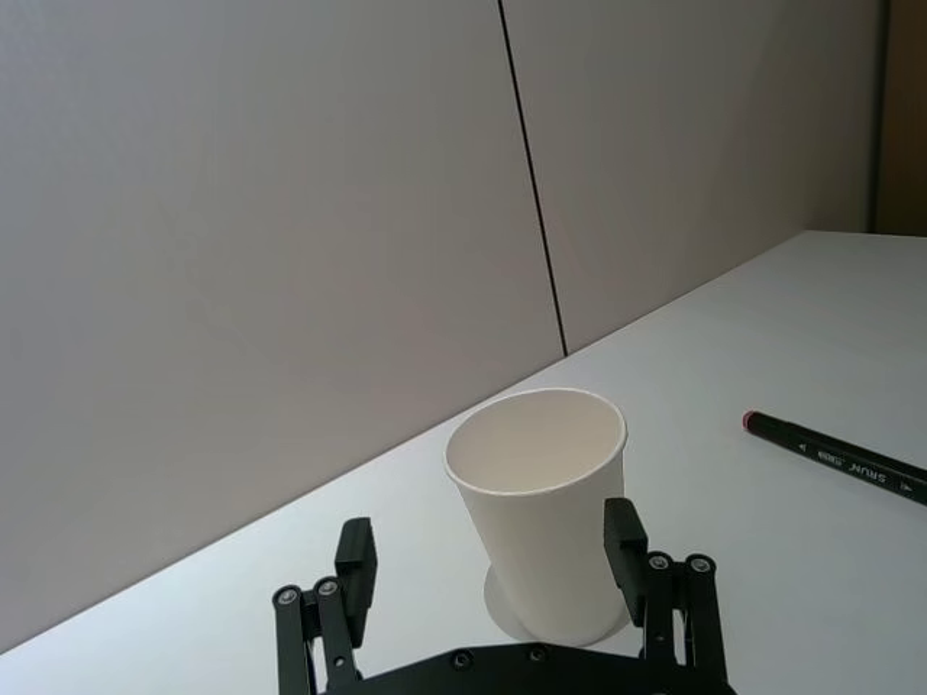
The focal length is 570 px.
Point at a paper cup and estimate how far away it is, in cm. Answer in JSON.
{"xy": [532, 462], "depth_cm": 31.1}
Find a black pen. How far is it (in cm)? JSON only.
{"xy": [903, 478], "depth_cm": 32.3}
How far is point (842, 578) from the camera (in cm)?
29.5
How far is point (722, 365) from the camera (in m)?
0.512
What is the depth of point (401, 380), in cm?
49.7
